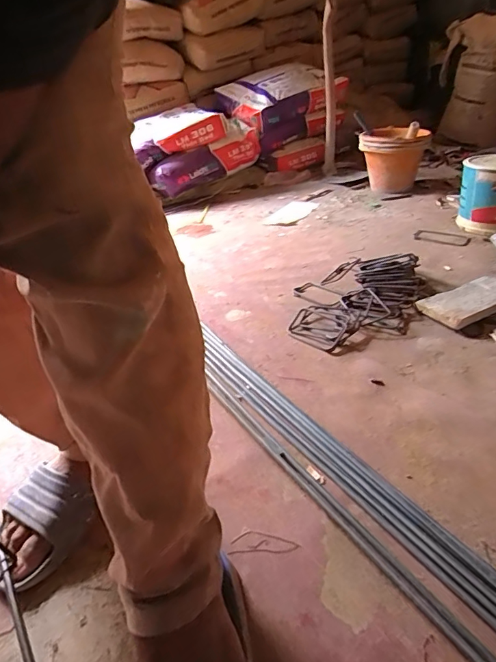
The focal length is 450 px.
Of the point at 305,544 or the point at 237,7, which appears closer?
the point at 305,544

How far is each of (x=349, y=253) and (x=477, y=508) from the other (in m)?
0.836

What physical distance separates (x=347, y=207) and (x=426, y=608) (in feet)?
4.715

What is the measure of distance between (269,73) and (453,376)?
6.543 ft

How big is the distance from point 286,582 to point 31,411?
0.331 m

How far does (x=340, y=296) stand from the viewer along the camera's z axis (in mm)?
1023

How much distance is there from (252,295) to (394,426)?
50.7cm

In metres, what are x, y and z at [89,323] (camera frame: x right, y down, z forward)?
(-0.098, -0.005, 0.283)

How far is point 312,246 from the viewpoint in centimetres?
134.3

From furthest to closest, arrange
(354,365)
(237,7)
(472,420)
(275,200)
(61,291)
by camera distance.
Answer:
(237,7), (275,200), (354,365), (472,420), (61,291)

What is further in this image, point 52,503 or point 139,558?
point 52,503

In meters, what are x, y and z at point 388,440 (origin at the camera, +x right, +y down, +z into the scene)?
(0.204, 0.157, 0.648)

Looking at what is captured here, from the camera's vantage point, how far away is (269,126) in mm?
2063

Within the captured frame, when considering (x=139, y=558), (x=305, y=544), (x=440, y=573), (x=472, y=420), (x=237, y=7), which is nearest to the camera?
(x=139, y=558)

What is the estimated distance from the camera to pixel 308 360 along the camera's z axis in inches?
33.39

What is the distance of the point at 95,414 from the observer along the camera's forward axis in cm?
31.6

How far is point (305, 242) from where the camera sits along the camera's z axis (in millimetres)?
1384

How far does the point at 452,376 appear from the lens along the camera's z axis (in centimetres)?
75.4

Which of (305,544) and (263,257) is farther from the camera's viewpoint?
(263,257)

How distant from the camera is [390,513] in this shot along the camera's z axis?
543 mm

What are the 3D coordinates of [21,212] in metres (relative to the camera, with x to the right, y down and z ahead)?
(-0.113, -0.060, 0.226)

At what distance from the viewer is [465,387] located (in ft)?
2.384

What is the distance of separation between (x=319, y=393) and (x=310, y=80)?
1894 mm
